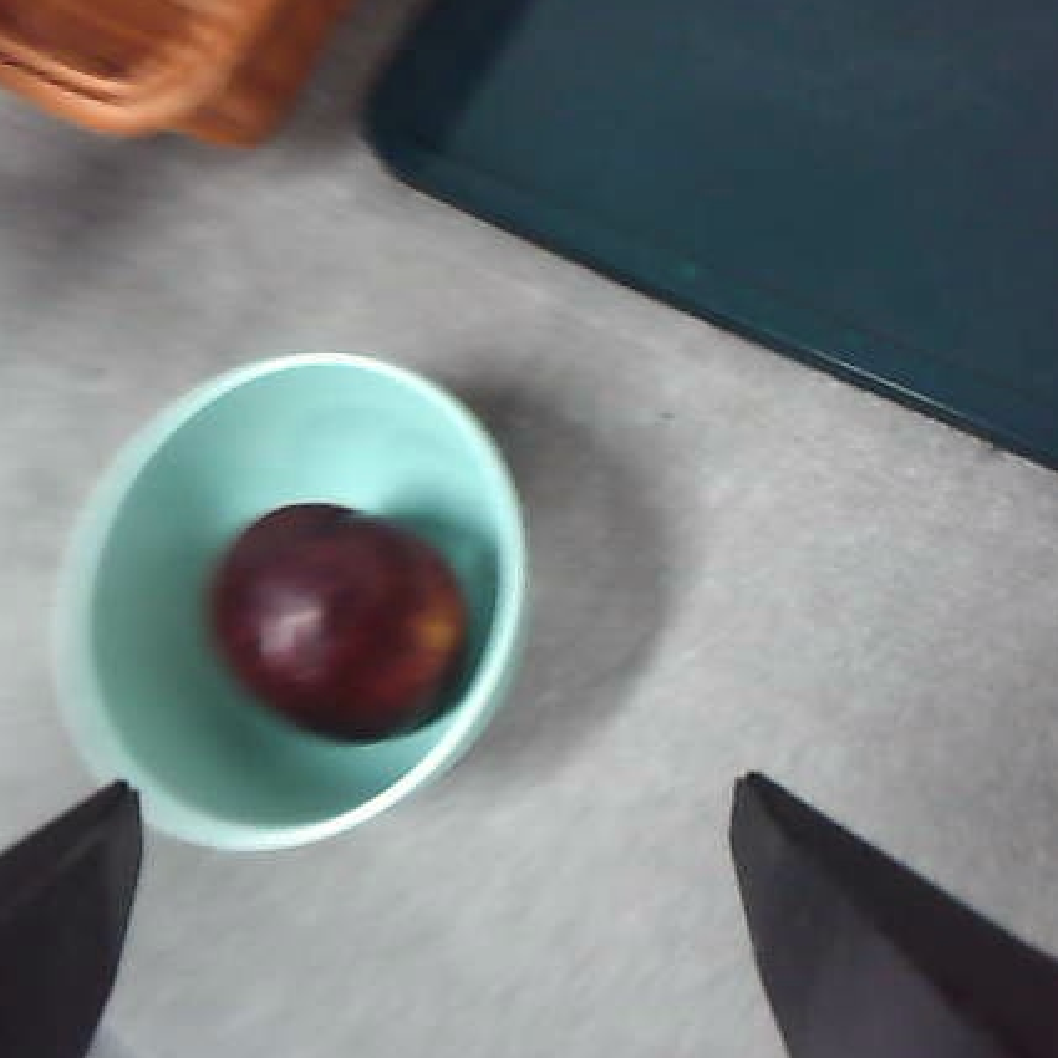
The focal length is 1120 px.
**Before the grasp: does the plum at 342,623 fit within a 5 inches grip aperture? Return a boolean.**
true

**What distance separates the plum at 342,623 from the camera?**
Approximately 10.2 inches.

